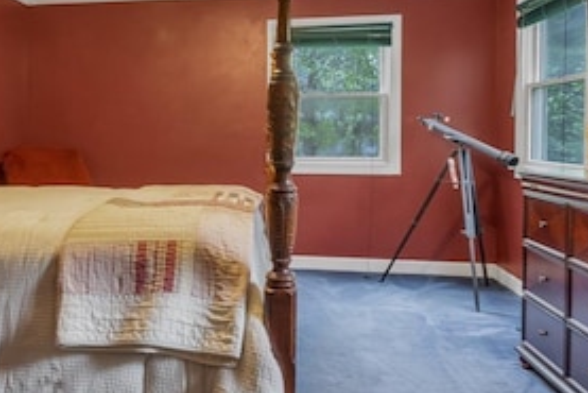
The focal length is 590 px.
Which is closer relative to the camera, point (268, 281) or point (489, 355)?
point (268, 281)

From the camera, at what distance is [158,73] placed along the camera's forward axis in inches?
192

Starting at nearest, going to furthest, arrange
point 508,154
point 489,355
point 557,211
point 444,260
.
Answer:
point 557,211 < point 489,355 < point 508,154 < point 444,260

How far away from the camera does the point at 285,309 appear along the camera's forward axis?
1710 millimetres

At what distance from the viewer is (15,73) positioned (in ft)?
15.1

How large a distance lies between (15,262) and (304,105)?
3673mm

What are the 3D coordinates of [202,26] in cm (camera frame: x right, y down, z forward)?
(-79, -145, 483)

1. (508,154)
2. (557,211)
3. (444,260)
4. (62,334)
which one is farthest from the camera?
(444,260)

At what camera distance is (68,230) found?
1.75m

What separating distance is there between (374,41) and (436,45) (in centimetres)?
46

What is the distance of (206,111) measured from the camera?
4.93 metres

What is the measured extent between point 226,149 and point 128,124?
0.89m

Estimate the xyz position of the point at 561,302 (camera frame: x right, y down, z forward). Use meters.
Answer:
(1.09, 0.43, 2.86)

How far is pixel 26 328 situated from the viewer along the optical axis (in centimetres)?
166

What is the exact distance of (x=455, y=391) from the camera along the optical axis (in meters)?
2.89

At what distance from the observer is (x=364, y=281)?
15.7 ft

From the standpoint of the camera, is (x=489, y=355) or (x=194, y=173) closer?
(x=489, y=355)

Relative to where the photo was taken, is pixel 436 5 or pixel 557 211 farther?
pixel 436 5

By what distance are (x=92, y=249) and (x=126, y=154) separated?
3.47 m

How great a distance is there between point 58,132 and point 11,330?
3598 millimetres

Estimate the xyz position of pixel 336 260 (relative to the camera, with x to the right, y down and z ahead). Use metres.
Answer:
(0.30, 0.50, 5.08)

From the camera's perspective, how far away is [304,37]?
4895 mm

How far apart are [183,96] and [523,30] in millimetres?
2576
